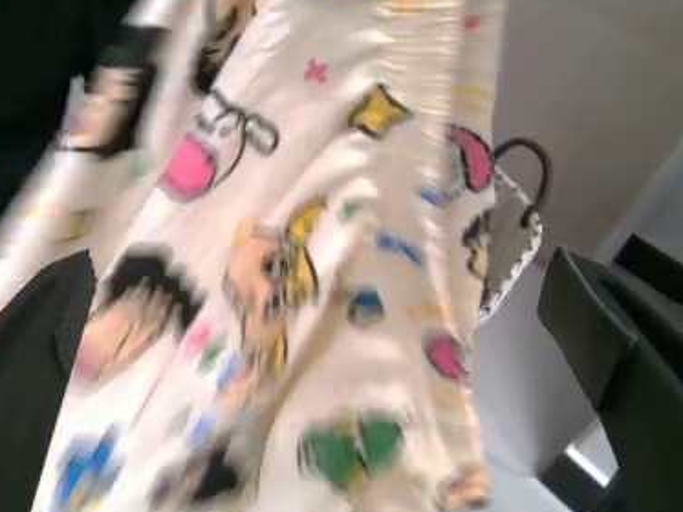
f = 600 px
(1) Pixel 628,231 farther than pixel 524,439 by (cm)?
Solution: Around 29 cm
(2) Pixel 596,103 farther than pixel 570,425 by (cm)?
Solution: Around 21 cm
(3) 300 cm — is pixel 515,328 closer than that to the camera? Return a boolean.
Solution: True
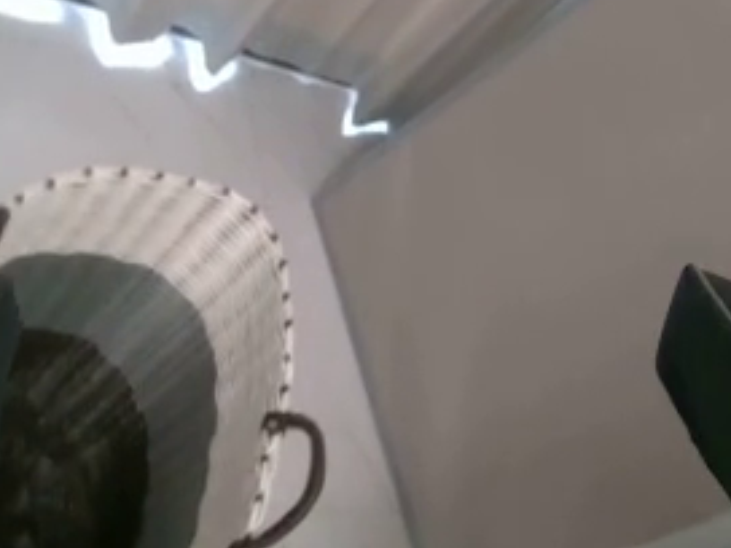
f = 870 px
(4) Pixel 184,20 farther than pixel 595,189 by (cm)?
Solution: Around 23 cm
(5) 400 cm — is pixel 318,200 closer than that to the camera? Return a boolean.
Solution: True
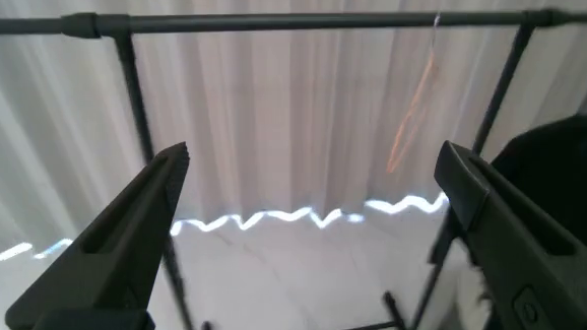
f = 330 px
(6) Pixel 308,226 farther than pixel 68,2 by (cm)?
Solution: Around 71 cm
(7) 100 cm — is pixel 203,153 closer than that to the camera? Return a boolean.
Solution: False
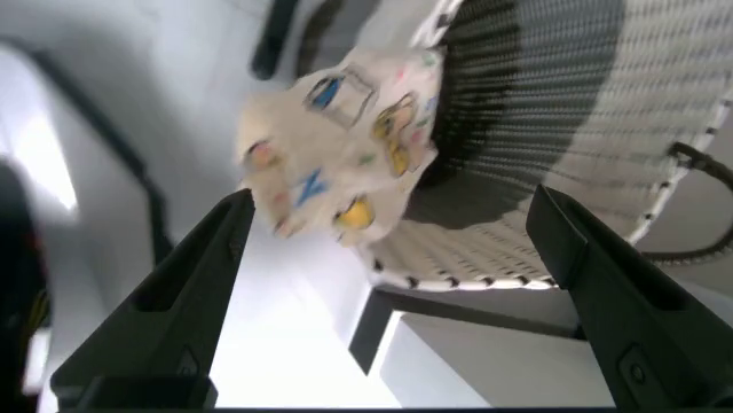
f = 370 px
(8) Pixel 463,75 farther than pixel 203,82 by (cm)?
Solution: Around 11 cm
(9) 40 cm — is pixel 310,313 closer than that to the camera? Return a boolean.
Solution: False
